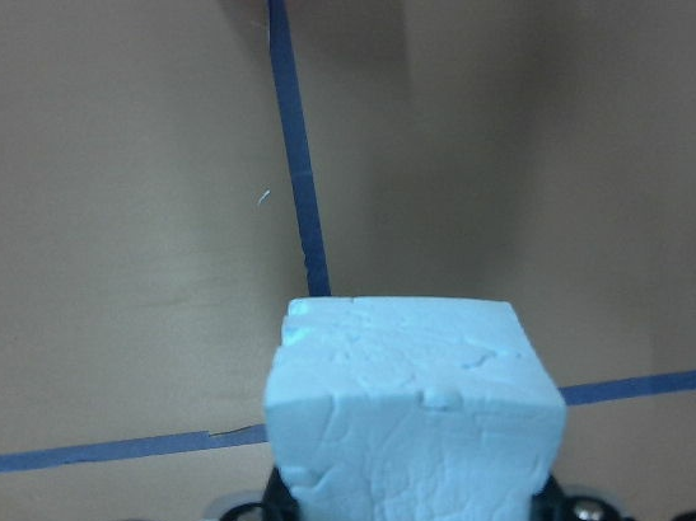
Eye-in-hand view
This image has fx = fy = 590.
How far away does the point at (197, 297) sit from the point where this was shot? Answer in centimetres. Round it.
Close to 27 cm.
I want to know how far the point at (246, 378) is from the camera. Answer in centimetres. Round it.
28 cm.
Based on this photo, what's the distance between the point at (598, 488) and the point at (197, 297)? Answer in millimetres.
Straight line: 216 mm.
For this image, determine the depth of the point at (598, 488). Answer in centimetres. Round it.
It's about 29 cm away.
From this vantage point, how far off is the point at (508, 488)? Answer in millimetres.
The point at (508, 488) sits about 124 mm away.
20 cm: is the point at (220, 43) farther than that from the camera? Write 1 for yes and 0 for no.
1
